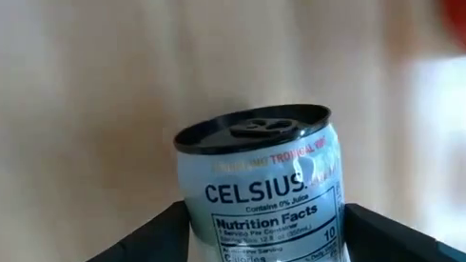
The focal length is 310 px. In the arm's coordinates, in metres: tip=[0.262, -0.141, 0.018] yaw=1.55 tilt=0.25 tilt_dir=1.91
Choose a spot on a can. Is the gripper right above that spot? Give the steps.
Can: pixel (261, 167)
Where the gripper would land: (275, 216)
Gap right in the image ≈ -0.012 m
Gap up in the image ≈ 0.025 m
Image right, in the arm's axes = (cos(yaw), sin(yaw)) = (cos(1.55), sin(1.55)) = (0.021, 1.000)
Image up, in the arm's axes = (-sin(yaw), cos(yaw)) = (-1.000, 0.021)
Move = gap right * image right + gap up * image up = -0.012 * (0.021, 1.000) + 0.025 * (-1.000, 0.021) = (-0.025, -0.011) m
Goal = tip + move = (0.262, -0.141) + (-0.025, -0.011) = (0.237, -0.152) m
Length of the move = sqrt((-0.025)^2 + (-0.011)^2) = 0.027 m
Lined up (within 0.02 m)? 0.027 >= 0.02, so no
